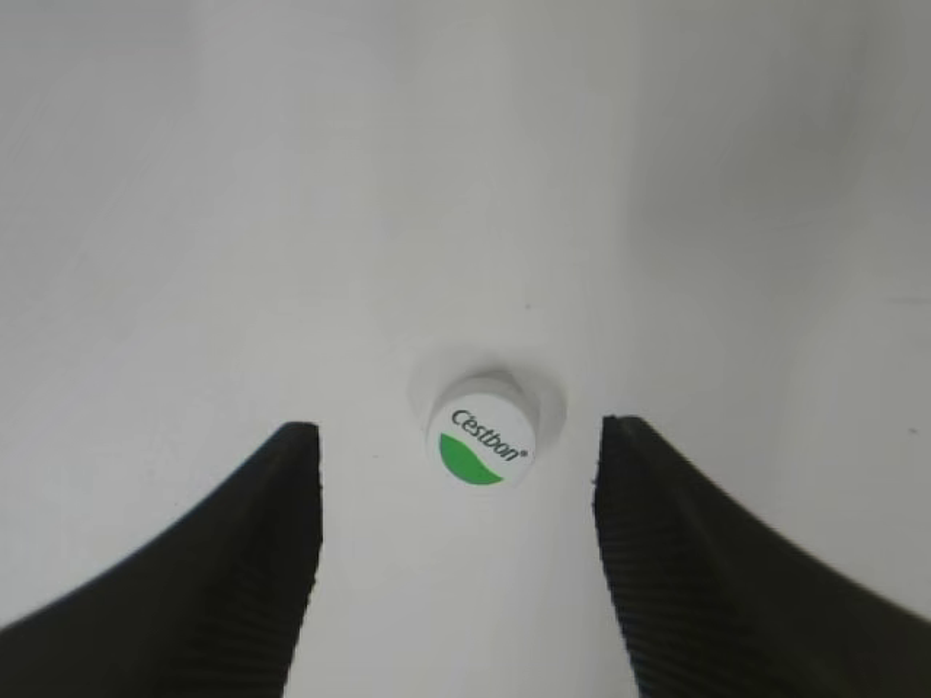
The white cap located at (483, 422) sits 8 centimeters from the gripper's fingertips.
